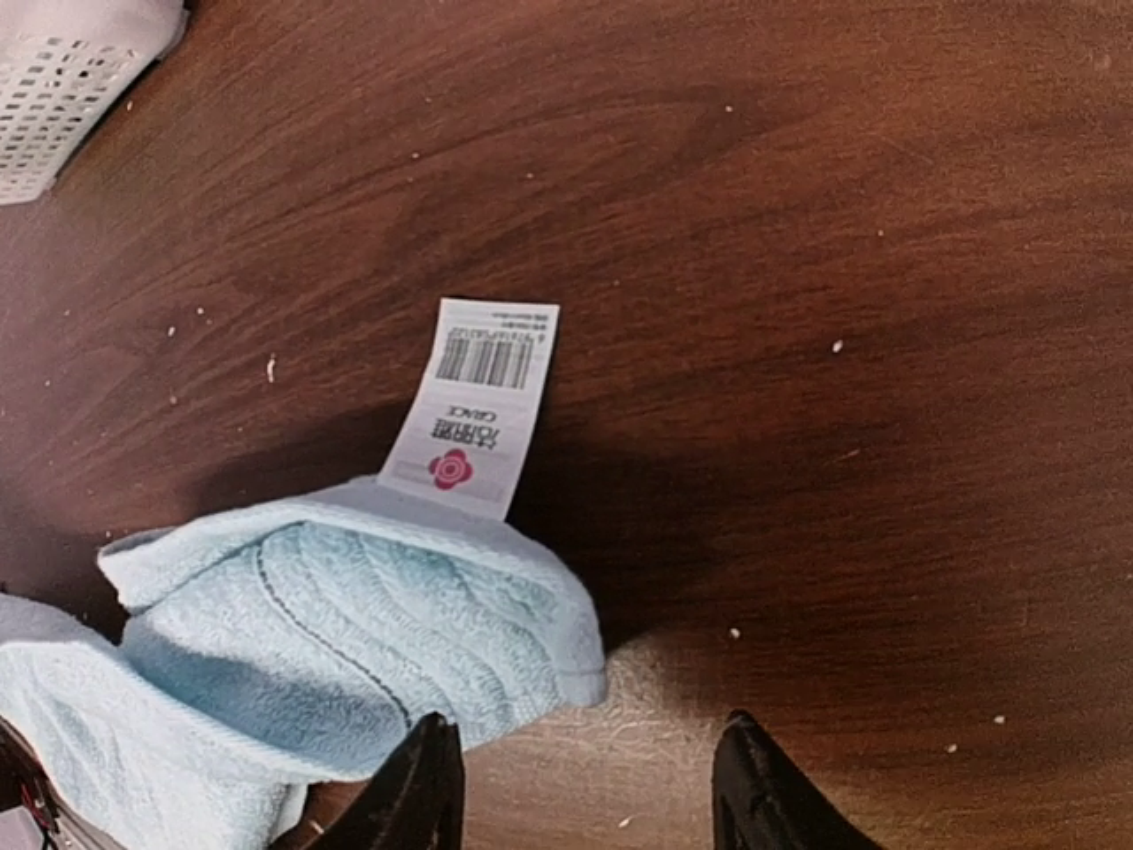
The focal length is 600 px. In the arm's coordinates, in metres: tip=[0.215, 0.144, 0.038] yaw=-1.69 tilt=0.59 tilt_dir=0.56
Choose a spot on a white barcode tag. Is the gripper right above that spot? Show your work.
White barcode tag: pixel (457, 455)
Spot straight below the gripper: (641, 678)
Gap right in the image ≈ -0.036 m
Gap up in the image ≈ 0.049 m
Image right, in the arm's axes = (cos(yaw), sin(yaw)) = (cos(-1.69), sin(-1.69)) = (-0.119, -0.993)
Image up, in the arm's axes = (-sin(yaw), cos(yaw)) = (0.993, -0.119)
Move = gap right × image right + gap up × image up = -0.036 × (-0.119, -0.993) + 0.049 × (0.993, -0.119) = (0.053, 0.030) m
Target = tip + move = (0.215, 0.144) + (0.053, 0.030) = (0.268, 0.174) m
Length of the move = √(0.053² + 0.030²) = 0.061 m
Lined up (within 0.02 m)? 0.061 ≥ 0.02, so no
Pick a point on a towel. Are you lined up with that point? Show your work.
Towel: pixel (301, 627)
Spot straight below the gripper: (641, 678)
Gap right in the image ≈ -0.073 m
Gap up in the image ≈ 0.009 m
Image right, in the arm's axes = (cos(yaw), sin(yaw)) = (cos(-1.69), sin(-1.69)) = (-0.119, -0.993)
Image up, in the arm's axes = (-sin(yaw), cos(yaw)) = (0.993, -0.119)
Move = gap right × image right + gap up × image up = -0.073 × (-0.119, -0.993) + 0.009 × (0.993, -0.119) = (0.018, 0.071) m
Target = tip + move = (0.215, 0.144) + (0.018, 0.071) = (0.233, 0.215) m
Length of the move = √(0.018² + 0.071²) = 0.073 m
Lined up (within 0.02 m)? 0.073 ≥ 0.02, so no
